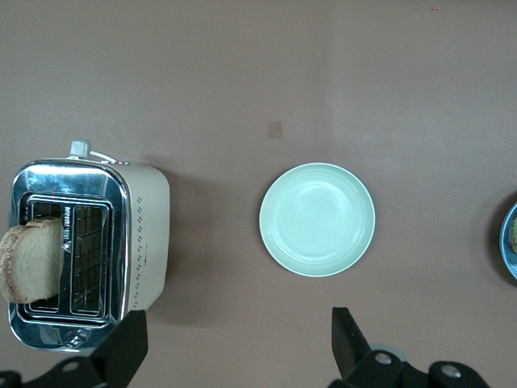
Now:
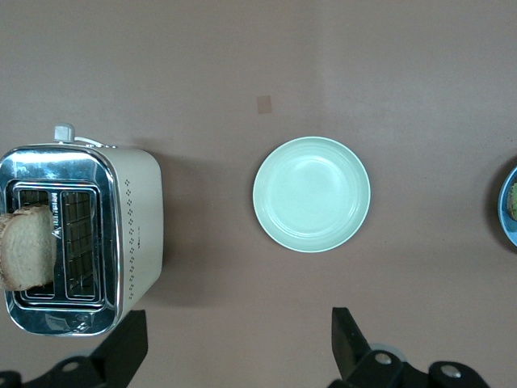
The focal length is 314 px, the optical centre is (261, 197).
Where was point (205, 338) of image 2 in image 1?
[203, 359]
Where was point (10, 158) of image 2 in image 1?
[26, 171]
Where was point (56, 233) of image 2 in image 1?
[66, 246]
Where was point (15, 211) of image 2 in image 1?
[28, 223]
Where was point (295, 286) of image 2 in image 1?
[296, 310]
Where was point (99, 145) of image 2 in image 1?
[113, 161]
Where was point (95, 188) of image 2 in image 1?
[108, 204]
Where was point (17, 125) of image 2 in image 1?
[31, 137]
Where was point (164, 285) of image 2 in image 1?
[165, 303]
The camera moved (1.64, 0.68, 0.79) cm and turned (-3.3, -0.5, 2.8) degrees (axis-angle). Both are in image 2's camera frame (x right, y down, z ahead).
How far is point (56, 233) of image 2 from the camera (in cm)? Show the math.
Same point in image 1: (66, 246)
Lens distortion: small
Corrected for the turn = (66, 246) rotated by (3.3, 0.5, -2.8) degrees = (73, 237)
Shift in x = 73 − 56 = 17 px
Pixels from centre = 73 − 261 = -188 px
Depth = (focal length × move right − pixels from centre × move ahead) / shift = (314 × 1.64 − (-188) × 0.79) / 17 = (514.96 − (-148.52)) / 17 = 663.48 / 17 = 39.0 cm
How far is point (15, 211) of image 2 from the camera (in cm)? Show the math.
Same point in image 1: (28, 223)
Lens distortion: small
Corrected for the turn = (28, 223) rotated by (3.3, 0.5, -2.8) degrees = (34, 216)
Shift in x = 34 − 15 = 19 px
Pixels from centre = 34 − 261 = -227 px
Depth = (focal length × move right − pixels from centre × move ahead) / shift = (314 × 1.64 − (-227) × 0.79) / 19 = (514.96 − (-179.33)) / 19 = 694.29 / 19 = 36.5 cm
